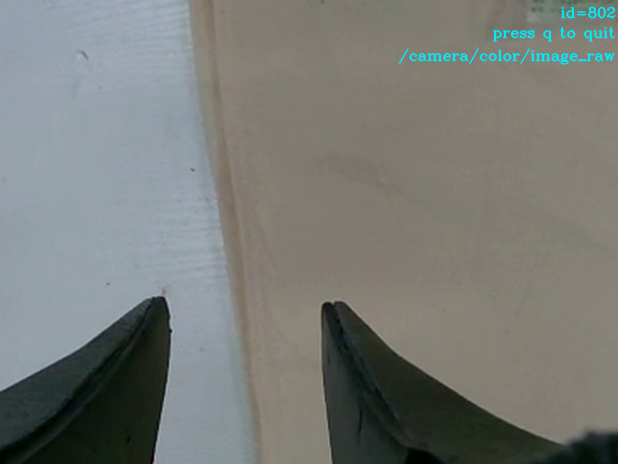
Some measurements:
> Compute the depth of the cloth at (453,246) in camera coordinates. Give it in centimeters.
30 cm
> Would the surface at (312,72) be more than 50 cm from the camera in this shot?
No
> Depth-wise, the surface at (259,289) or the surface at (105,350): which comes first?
The surface at (105,350)
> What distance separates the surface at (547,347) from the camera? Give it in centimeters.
32 cm
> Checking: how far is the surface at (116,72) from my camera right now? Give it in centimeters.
28 cm
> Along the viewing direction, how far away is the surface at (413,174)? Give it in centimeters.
29 cm
